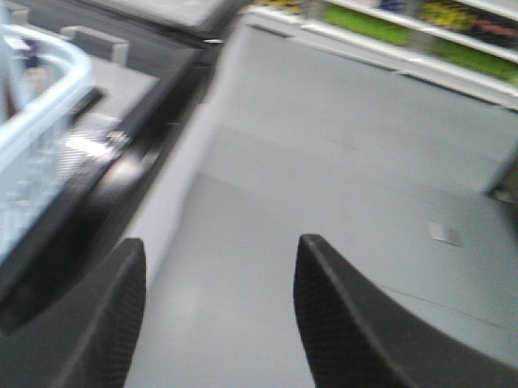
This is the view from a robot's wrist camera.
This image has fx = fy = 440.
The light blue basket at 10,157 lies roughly 24.6 cm from the fingertips.
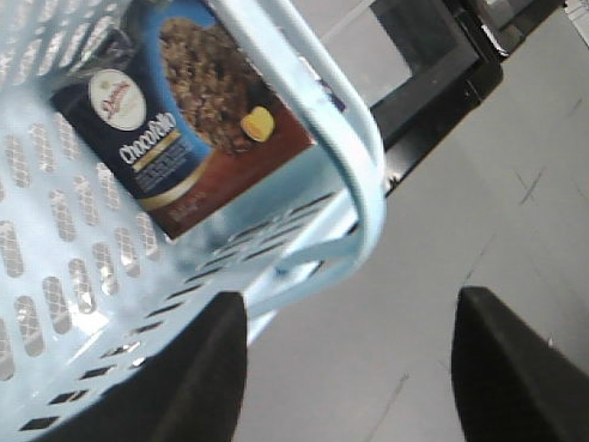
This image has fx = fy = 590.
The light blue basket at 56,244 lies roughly 31.3 cm from the fingertips.
